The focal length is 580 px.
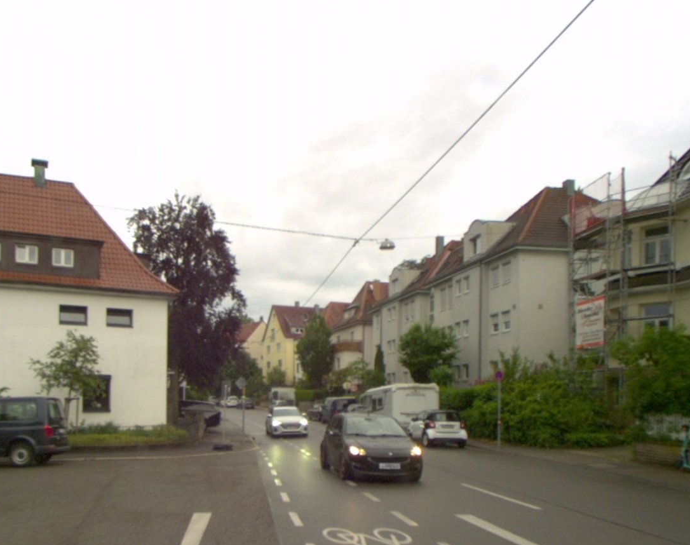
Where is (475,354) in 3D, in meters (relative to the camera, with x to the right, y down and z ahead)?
(7.83, 5.27, 38.18)

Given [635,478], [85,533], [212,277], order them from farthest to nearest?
1. [212,277]
2. [635,478]
3. [85,533]

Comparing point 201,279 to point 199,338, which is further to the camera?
point 199,338

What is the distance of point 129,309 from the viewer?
79.4ft

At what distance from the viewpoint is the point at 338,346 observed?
66.2m

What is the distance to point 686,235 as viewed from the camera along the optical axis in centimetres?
2658

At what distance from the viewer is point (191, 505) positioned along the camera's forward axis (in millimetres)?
8742

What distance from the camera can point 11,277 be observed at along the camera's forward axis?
21.6 m

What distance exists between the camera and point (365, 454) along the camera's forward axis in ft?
40.2

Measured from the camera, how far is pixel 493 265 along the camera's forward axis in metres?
38.1

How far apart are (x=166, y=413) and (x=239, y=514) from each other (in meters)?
17.4

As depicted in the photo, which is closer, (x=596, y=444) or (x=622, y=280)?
(x=596, y=444)

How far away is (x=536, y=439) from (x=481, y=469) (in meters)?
8.04

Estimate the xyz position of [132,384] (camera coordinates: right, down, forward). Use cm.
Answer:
(-928, 465, 2362)

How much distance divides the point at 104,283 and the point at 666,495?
67.7 feet

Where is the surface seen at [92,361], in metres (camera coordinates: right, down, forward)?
(-9.72, 3.20, 20.73)

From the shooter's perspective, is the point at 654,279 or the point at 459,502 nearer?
the point at 459,502

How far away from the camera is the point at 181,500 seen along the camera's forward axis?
9.10 metres

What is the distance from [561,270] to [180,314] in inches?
841

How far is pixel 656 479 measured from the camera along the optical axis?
15.4 meters

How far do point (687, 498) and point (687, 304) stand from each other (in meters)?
14.8

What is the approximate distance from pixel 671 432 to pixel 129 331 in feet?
64.0

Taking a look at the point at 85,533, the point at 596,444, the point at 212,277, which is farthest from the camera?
the point at 212,277
